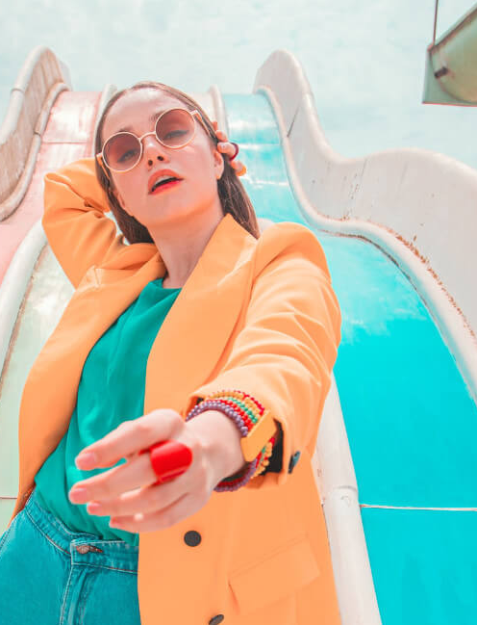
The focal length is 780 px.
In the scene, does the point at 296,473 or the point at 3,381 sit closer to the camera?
the point at 296,473

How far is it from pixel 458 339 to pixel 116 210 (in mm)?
2272

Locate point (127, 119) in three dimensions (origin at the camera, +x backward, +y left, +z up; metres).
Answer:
(-1.41, 0.20, 0.33)

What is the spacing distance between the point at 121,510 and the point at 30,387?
1.69 feet

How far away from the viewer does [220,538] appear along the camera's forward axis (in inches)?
40.5

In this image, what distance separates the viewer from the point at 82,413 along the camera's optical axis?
4.01 ft

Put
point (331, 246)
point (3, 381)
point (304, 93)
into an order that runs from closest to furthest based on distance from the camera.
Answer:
point (3, 381), point (331, 246), point (304, 93)

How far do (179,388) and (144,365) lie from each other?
163mm

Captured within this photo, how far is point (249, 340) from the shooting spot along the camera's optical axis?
1.06 m

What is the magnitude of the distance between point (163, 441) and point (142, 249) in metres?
0.69

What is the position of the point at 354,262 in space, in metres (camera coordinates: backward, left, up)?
(-4.48, -0.63, 0.25)

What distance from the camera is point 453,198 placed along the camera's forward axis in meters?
4.12

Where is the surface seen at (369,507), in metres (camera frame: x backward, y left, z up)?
(-2.69, -0.46, -0.68)

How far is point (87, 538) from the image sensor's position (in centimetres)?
112

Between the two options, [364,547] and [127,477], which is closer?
[127,477]

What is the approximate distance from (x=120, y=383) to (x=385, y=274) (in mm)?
3212

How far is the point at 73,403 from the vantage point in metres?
1.25

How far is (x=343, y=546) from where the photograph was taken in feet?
8.28

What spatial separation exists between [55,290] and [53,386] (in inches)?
115

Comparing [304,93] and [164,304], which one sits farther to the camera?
[304,93]

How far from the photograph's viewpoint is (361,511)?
8.74ft

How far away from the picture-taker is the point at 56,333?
1342mm

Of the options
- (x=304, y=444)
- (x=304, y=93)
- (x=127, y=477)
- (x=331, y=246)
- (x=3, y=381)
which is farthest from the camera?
(x=304, y=93)
